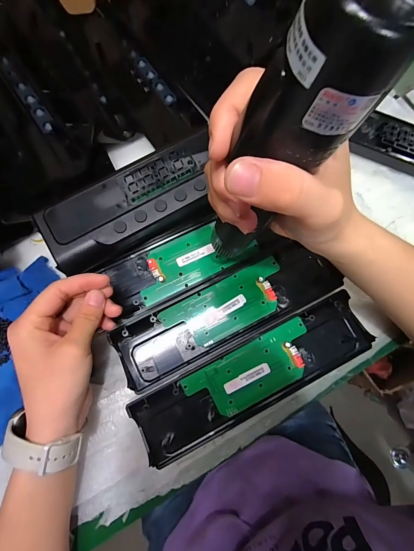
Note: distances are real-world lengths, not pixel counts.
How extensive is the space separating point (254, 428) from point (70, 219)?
27.5cm

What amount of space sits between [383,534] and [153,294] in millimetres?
281

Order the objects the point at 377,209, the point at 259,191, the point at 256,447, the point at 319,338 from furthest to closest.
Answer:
the point at 256,447 > the point at 377,209 > the point at 319,338 > the point at 259,191

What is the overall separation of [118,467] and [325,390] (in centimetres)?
22.1

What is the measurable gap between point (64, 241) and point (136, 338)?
0.390 feet

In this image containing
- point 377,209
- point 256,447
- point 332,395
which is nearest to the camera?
point 377,209

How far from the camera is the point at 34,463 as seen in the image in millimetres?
201

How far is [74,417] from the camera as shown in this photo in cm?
21.9

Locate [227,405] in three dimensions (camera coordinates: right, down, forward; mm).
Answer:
(20, 127, 275)

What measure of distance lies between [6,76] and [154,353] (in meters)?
0.363

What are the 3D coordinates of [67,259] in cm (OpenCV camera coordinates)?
(-13.1, -1.5, 26.7)

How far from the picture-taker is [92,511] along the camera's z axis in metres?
0.265

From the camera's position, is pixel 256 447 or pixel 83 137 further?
pixel 256 447

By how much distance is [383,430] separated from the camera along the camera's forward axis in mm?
955

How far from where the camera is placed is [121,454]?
27.2 cm

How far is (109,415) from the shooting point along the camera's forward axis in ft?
0.918

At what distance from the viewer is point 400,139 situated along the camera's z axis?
1.153ft

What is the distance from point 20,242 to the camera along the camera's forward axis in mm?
323

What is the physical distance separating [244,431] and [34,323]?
22.0cm

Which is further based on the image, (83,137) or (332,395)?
(332,395)

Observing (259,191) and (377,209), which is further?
(377,209)

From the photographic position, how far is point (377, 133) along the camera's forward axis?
353 mm

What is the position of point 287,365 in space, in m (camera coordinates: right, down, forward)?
(0.081, 0.091, 0.285)
